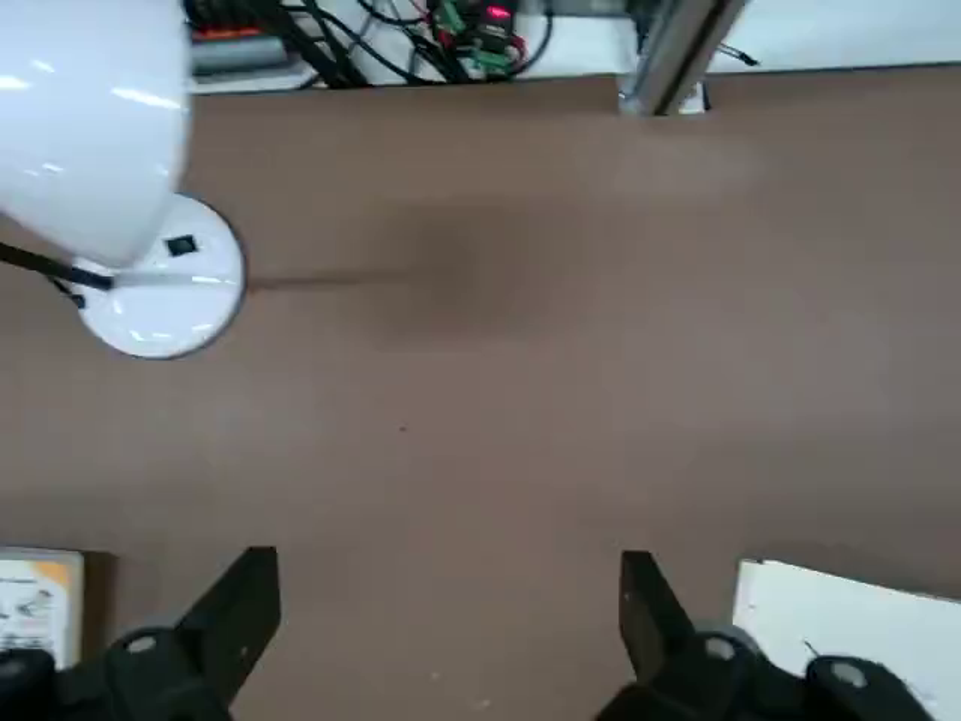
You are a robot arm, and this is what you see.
Query: How far past the fingertips, in the pointing direction, is the white desk lamp at x=95, y=71? A rough figure will do. Write numbers in words.
Result: Six centimetres.
Query: What lateral offset do the fingertips have to make up to be aligned with the white desk lamp at x=95, y=71? A rough figure will do. Write numbers in words.
Result: Left thirteen centimetres.
Query: Please tell me how far I should go up or down in the gripper's frame to center on the white desk lamp at x=95, y=71. A rough figure will do. Write numbers in words.
Result: Up fifteen centimetres.
